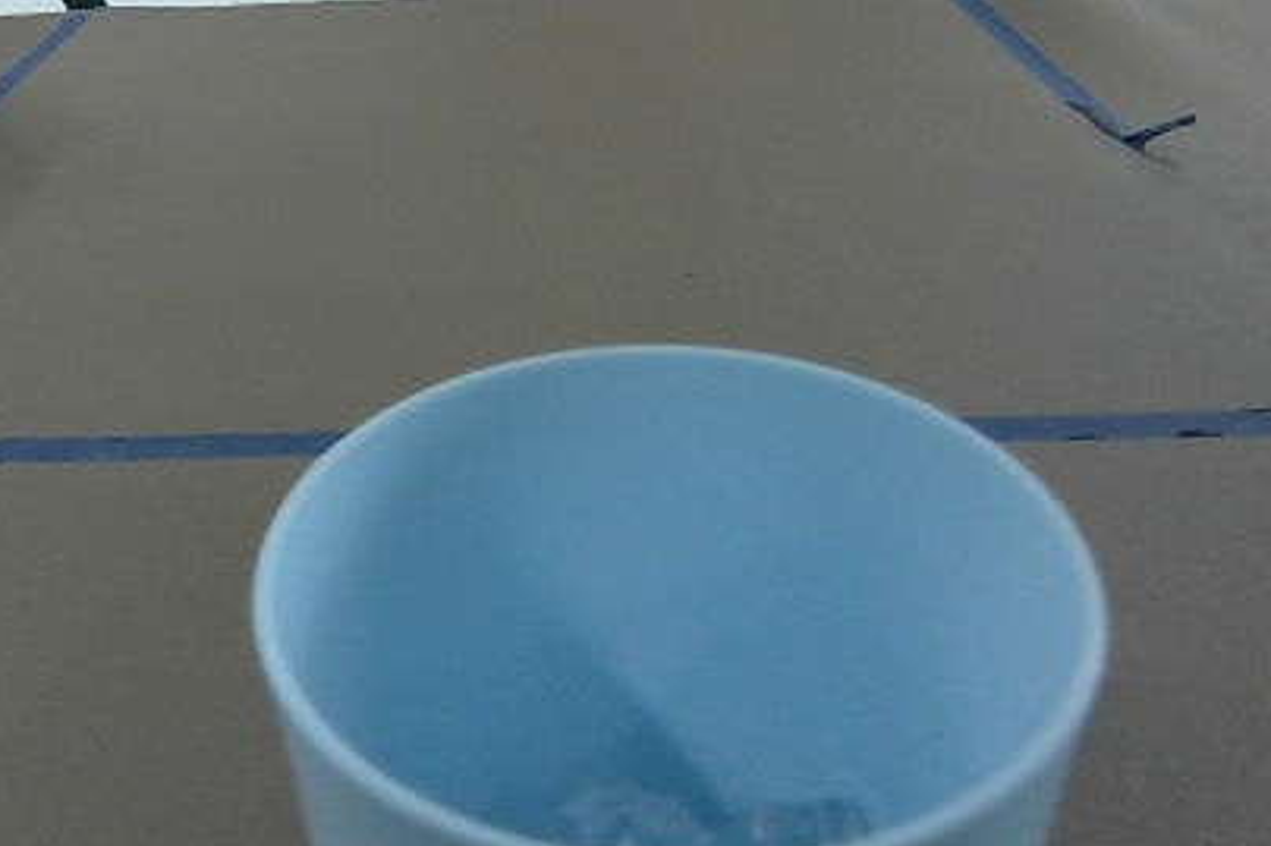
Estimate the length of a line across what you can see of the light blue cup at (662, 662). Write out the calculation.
True size ≈ 7.9 cm
Endpoints: (262, 662), (1102, 662)
Size in the image = 1102 - 262 = 840 px
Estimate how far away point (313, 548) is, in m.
0.16
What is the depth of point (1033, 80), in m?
0.53
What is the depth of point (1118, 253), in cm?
39.2
